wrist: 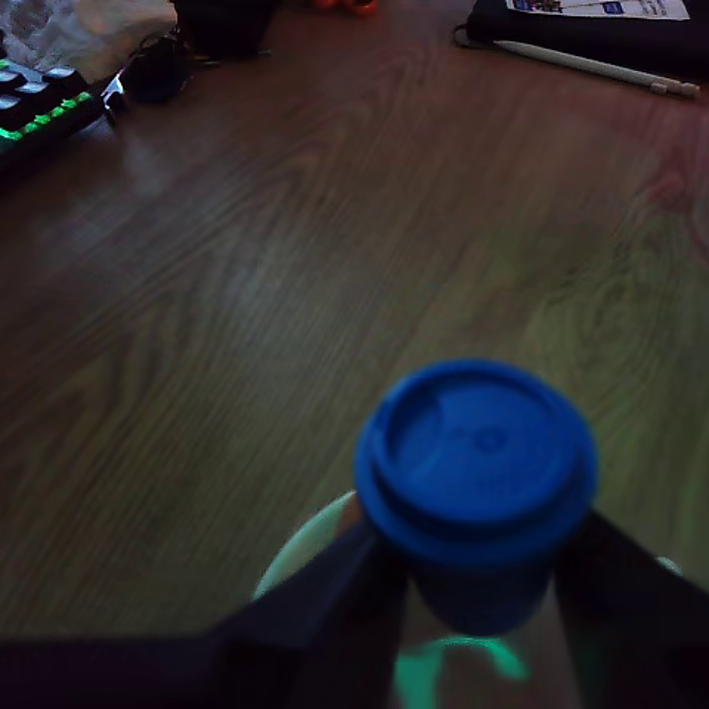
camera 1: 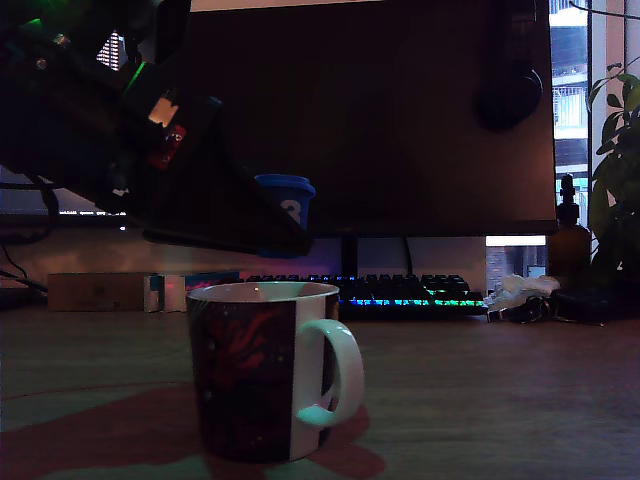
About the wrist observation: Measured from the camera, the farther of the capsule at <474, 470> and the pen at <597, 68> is the pen.
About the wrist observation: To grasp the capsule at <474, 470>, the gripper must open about 33mm.
